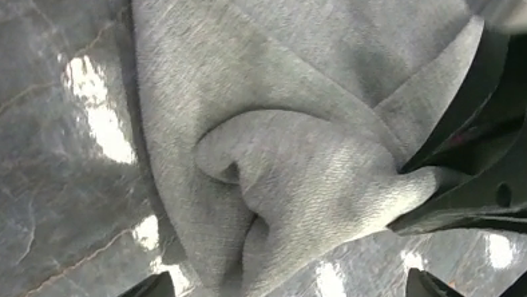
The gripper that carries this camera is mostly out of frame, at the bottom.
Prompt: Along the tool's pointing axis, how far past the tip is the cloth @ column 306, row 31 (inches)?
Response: 3.8 in

